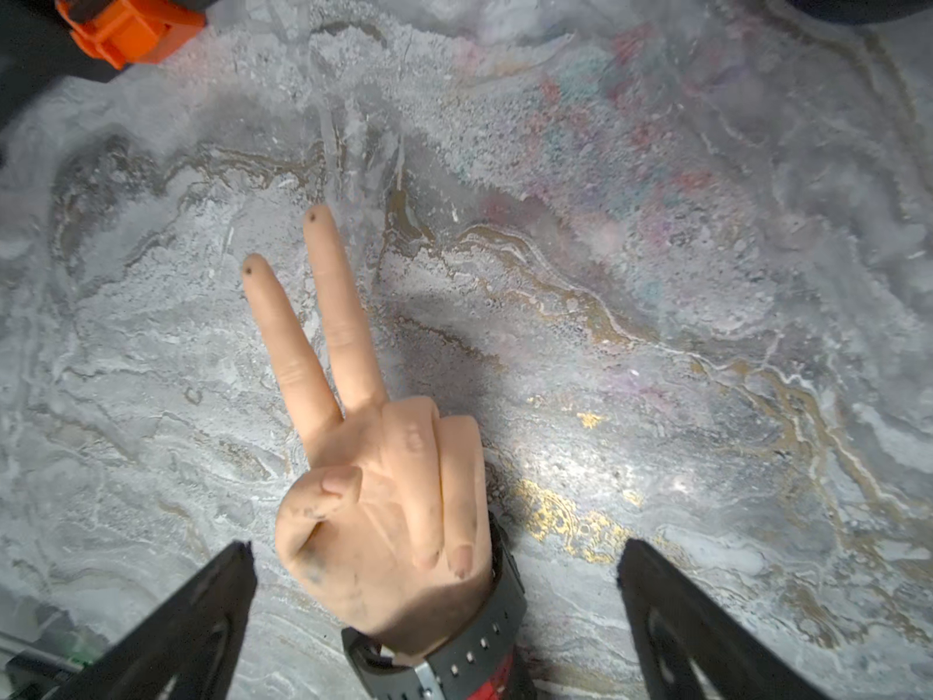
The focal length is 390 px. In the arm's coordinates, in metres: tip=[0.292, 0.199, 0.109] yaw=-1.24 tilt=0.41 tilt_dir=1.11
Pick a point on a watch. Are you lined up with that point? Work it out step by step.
Watch: at (459, 667)
Spot straight below the gripper: (503, 417)
Error right in the picture ≈ -0.007 m
Error up in the picture ≈ -0.075 m
Picture right, in the arm's axes = (cos(yaw), sin(yaw)) = (cos(-1.24), sin(-1.24)) = (0.325, -0.946)
Picture up, in the arm's axes = (-sin(yaw), cos(yaw)) = (0.946, 0.325)
Move = error right · picture right + error up · picture up = -0.007 · (0.325, -0.946) + (-0.075) · (0.946, 0.325) = (-0.073, -0.018) m
Target = tip + move = (0.292, 0.199) + (-0.073, -0.018) = (0.219, 0.181) m
Distance to move = √((-0.073)² + (-0.018)²) = 0.075 m
Lined up (within 0.02 m)? 0.075 ≥ 0.02, so no
